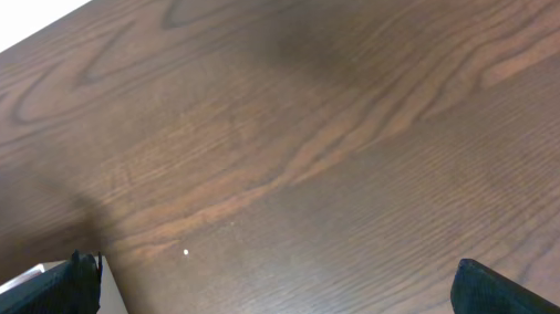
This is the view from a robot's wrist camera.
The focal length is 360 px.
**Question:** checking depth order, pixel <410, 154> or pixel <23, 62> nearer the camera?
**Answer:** Pixel <410, 154> is closest.

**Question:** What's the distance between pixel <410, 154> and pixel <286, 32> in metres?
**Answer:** Looks like 0.197 metres.

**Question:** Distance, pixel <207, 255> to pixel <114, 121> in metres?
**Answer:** About 0.203 metres apart.

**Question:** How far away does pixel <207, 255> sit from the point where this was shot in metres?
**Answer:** About 0.387 metres from the camera.

